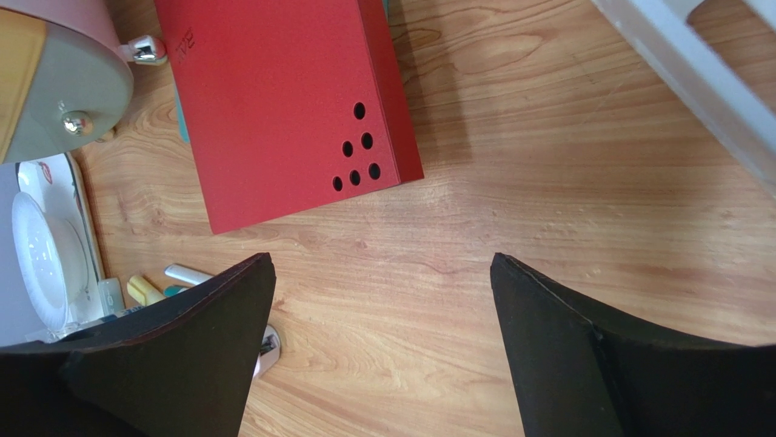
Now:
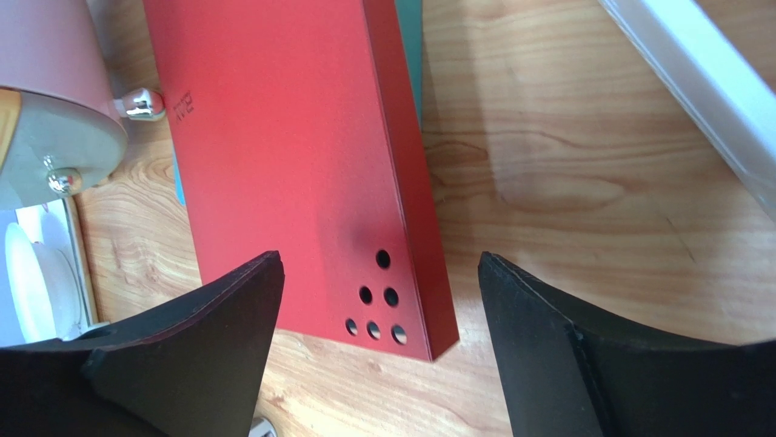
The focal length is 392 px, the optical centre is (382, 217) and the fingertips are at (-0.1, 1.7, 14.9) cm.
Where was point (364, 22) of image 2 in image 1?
out of view
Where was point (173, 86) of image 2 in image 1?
[174, 29]
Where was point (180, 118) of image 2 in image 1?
[182, 56]
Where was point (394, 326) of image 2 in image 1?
[371, 165]
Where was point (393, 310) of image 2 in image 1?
[369, 151]
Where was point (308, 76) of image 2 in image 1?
out of view
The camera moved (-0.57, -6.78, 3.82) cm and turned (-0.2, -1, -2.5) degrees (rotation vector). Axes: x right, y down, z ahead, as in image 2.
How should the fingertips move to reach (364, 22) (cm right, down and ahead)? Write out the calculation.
Match in image 1: out of view, so can't triangulate
Depth ≈ 13.4 cm
Right of the camera = (x - centre x) * depth / focal length = (364 - 382) * 13.4 / 392 = -0.6 cm
Down from the camera = (y - centre y) * depth / focal length = (22 - 217) * 13.4 / 392 = -6.7 cm
From the fingertips = (right, down, depth) - fingertips = (-0.6, -6.7, 13.4) - (-0.1, 1.7, 14.9) = (-0.5, -8.4, -1.5) cm
Between the fingers? no
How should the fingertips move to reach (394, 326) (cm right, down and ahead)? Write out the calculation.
Match in image 1: (371, 165)
Lens distortion: small
Corrected for the turn = (371, 165) rotated by (0.2, 1, 2.5) degrees = (380, 163)
Shift in y = 163 - 326 = -163 px
Pixels from centre = 163 - 217 = -54 px
Depth = (focal length * move down - pixels from centre * move ahead) / shift = (392 * (-6.78) - (-54) * 3.82) / (-163) = (-2657.76 - (-206.28)) / (-163) = -2451.48 / (-163) = 15.0 cm
Right of the camera = (x - centre x) * depth / focal length = (394 - 382) * 15.0 / 392 = 0.5 cm
Down from the camera = (y - centre y) * depth / focal length = (326 - 217) * 15.0 / 392 = 4.2 cm
From the fingertips = (right, down, depth) - fingertips = (0.5, 4.2, 15.0) - (-0.1, 1.7, 14.9) = (0.6, 2.5, 0.1) cm
Between the fingers? maybe
